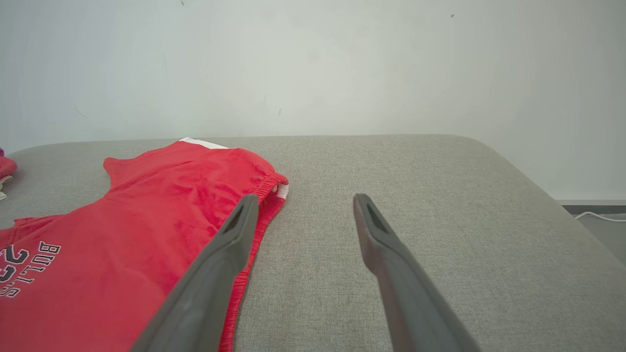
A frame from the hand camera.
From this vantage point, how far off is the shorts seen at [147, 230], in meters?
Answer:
0.240 m
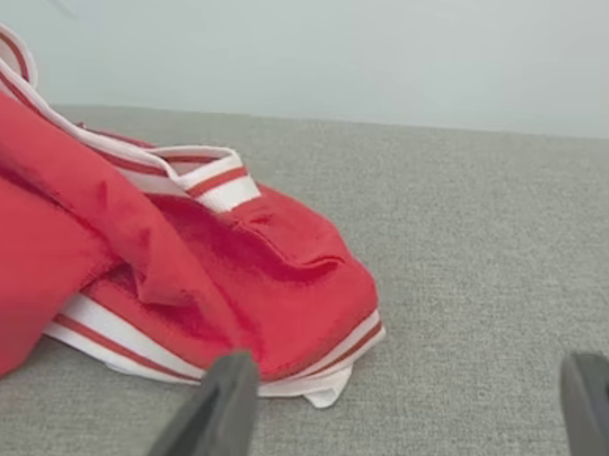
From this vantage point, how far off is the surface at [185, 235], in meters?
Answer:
0.241 m
